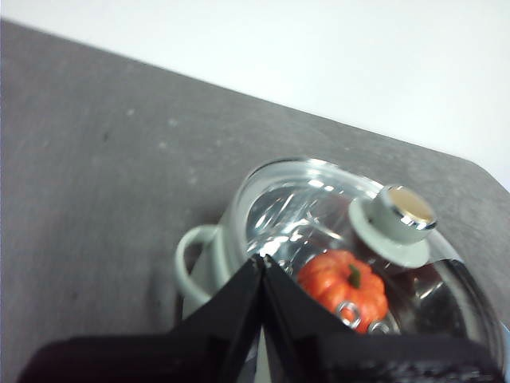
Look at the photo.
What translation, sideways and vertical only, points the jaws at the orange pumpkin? 2.8 in right, 4.5 in down
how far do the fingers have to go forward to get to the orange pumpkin 5.8 in
